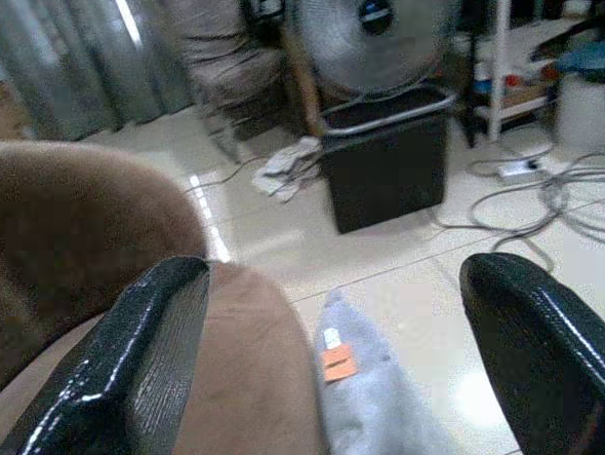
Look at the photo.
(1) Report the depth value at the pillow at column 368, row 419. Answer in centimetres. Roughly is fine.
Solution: 49
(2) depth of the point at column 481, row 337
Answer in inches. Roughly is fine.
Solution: 4
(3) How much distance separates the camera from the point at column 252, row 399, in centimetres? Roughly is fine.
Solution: 53
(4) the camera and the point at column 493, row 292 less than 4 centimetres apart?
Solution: No.
